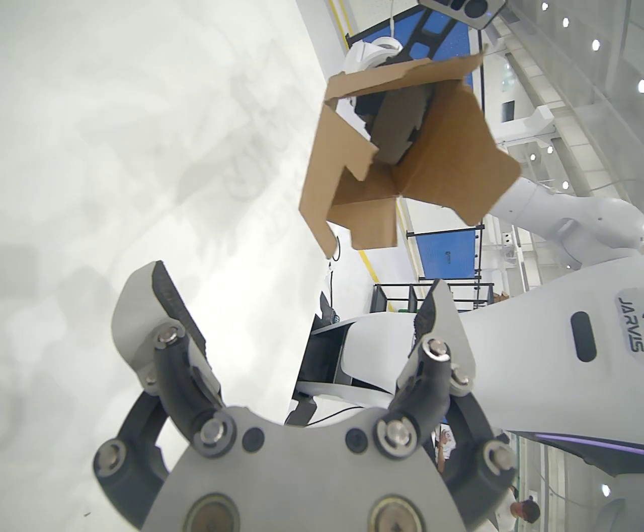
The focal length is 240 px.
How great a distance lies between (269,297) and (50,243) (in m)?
0.25

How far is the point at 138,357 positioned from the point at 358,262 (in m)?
2.24

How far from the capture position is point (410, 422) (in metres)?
0.06

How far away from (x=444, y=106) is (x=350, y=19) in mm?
3145

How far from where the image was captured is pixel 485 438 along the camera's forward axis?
0.07 m

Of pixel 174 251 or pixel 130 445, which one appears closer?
pixel 130 445

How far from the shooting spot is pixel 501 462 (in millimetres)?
58

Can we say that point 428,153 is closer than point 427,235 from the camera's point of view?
Yes

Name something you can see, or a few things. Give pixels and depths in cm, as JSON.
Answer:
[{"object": "carton", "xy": [403, 151], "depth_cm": 17.6}]

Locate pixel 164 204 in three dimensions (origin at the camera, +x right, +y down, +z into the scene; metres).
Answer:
(-0.138, -0.063, 0.227)

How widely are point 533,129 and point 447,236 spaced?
107.43 inches

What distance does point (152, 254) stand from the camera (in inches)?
8.50

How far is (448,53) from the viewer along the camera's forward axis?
2.07 m

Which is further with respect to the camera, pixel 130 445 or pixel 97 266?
pixel 97 266

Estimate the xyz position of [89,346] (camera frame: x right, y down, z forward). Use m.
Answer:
(-0.163, 0.057, 0.170)

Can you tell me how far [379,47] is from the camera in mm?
306

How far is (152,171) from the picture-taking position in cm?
21.7

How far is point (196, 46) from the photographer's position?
0.26 m
